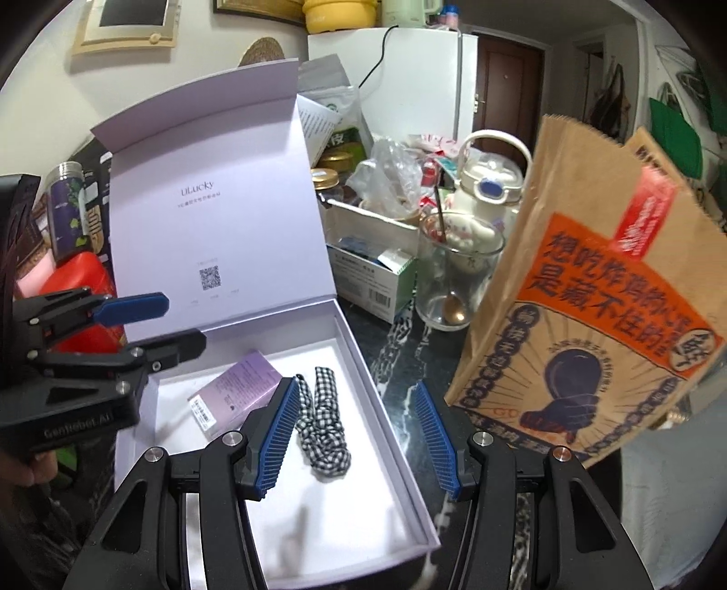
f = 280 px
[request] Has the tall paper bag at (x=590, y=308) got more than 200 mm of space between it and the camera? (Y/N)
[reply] N
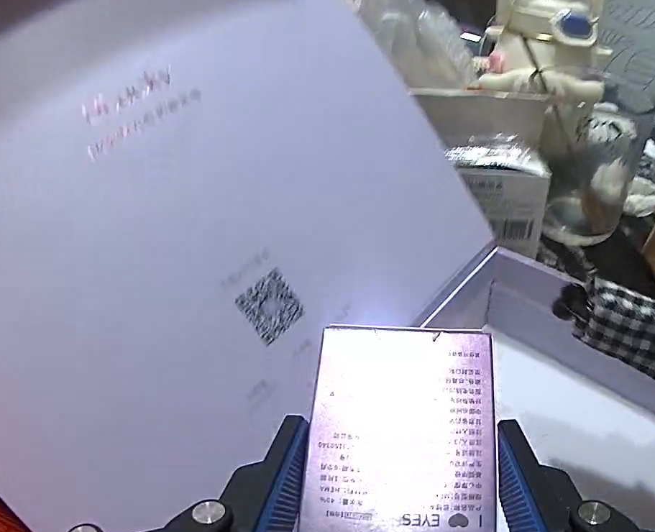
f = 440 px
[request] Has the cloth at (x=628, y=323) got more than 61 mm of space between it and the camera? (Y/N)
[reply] Y
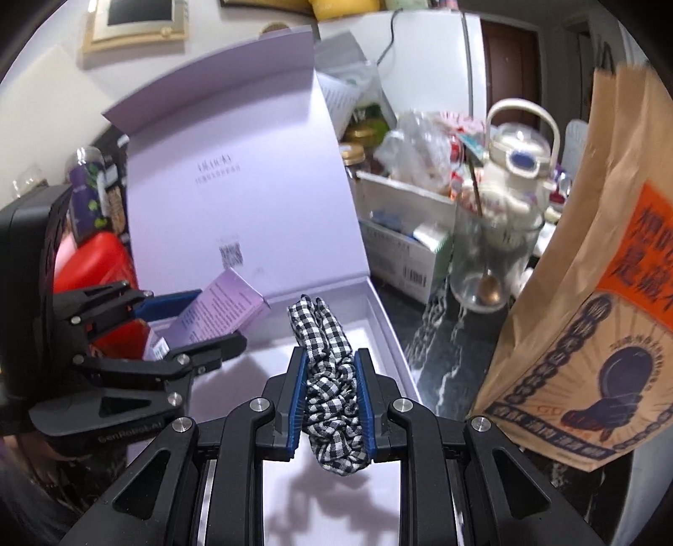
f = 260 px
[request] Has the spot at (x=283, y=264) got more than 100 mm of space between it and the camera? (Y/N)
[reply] Y
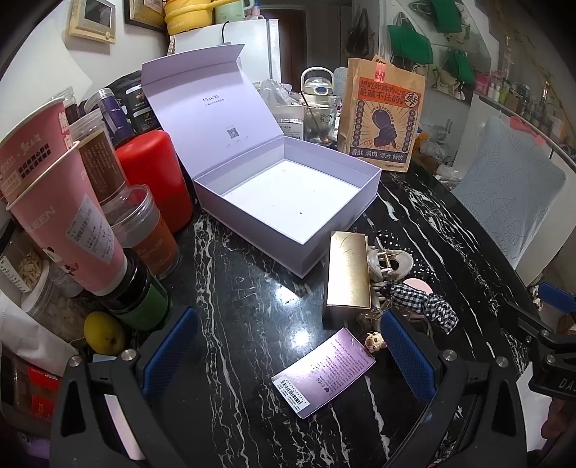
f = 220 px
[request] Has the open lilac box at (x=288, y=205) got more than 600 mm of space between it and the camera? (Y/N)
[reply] N
